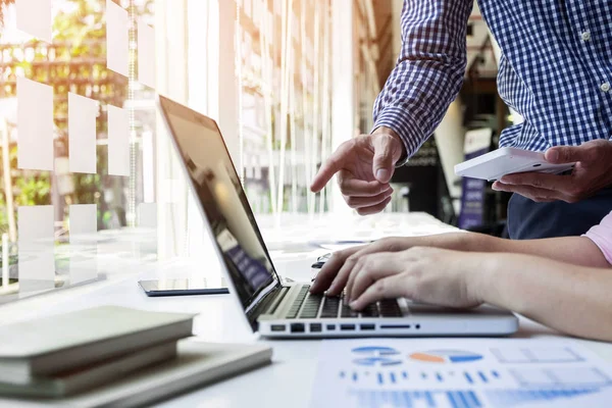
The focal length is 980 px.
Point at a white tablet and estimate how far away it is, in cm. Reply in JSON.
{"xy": [507, 164], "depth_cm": 113.6}
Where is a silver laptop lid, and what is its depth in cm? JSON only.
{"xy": [222, 202], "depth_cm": 93.6}
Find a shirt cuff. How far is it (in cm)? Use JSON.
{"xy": [401, 128], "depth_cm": 136.6}
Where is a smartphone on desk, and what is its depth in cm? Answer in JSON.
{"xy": [182, 287], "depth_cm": 111.0}
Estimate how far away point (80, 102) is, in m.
1.170
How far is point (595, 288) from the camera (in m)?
0.811
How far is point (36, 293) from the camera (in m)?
1.096
